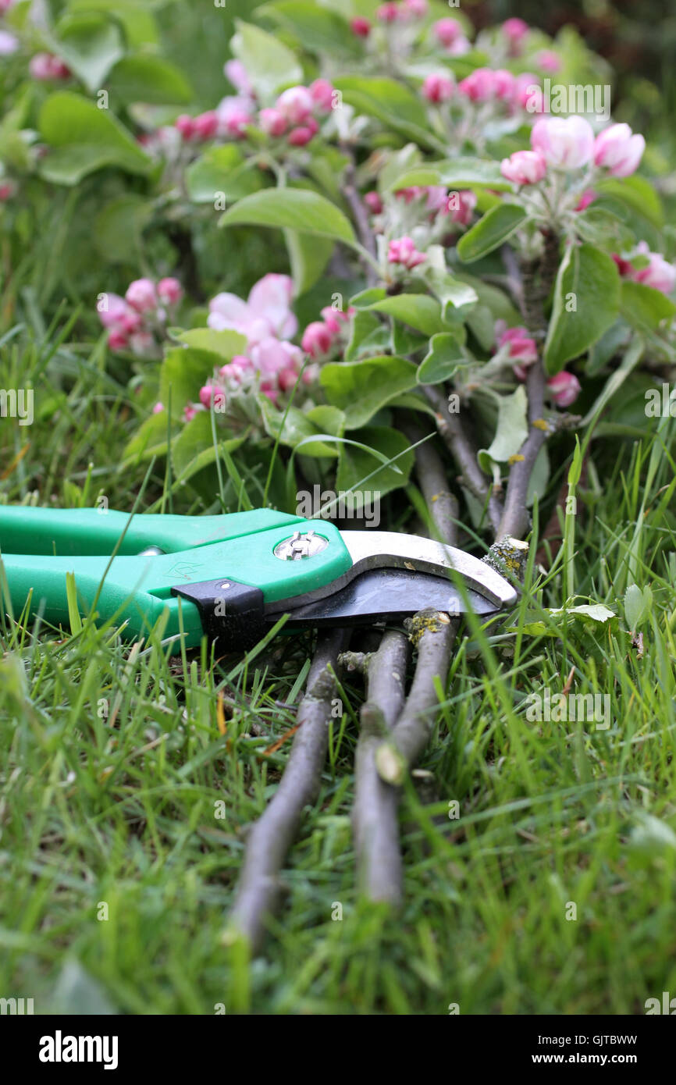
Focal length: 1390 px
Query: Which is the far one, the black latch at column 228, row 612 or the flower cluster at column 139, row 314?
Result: Probably the flower cluster.
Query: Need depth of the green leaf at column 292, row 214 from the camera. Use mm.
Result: Its depth is about 434 mm.
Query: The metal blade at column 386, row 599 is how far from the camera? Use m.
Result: Its depth is about 0.349 m.
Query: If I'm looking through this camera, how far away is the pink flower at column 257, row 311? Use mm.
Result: It's roughly 446 mm from the lens.
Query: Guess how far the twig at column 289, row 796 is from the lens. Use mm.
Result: 308 mm.
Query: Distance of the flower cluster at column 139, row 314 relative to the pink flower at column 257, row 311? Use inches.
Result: It comes to 1.8 in.
